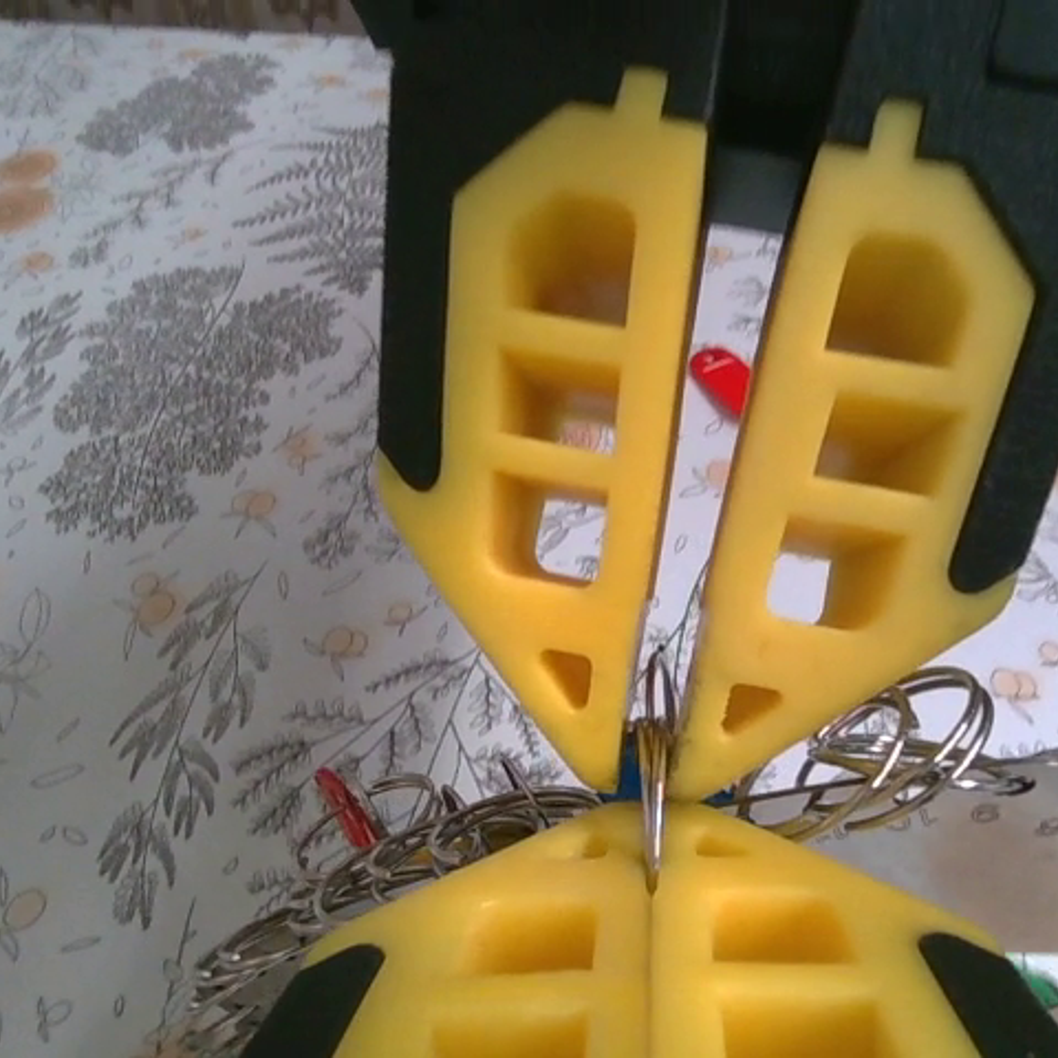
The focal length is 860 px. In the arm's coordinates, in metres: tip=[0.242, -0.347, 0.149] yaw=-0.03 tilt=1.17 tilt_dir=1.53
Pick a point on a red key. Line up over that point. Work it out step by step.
Red key: at (721, 373)
Spot straight below the gripper: (649, 844)
Error right in the picture ~ 0.033 m
Error up in the picture ~ 0.233 m
Picture right, in the arm's axes = (cos(yaw), sin(yaw)) = (cos(-0.03), sin(-0.03)) = (1.000, -0.030)
Picture up, in the arm's axes = (-sin(yaw), cos(yaw)) = (0.030, 1.000)
Move = error right * picture right + error up * picture up = 0.033 * (1.000, -0.030) + 0.233 * (0.030, 1.000) = (0.040, 0.232) m
Target = tip + move = (0.242, -0.347) + (0.040, 0.232) = (0.282, -0.115) m
Distance to move = sqrt(0.040**2 + 0.232**2) = 0.235 m
Lined up already (within 0.02 m)? 0.235 >= 0.02, so no
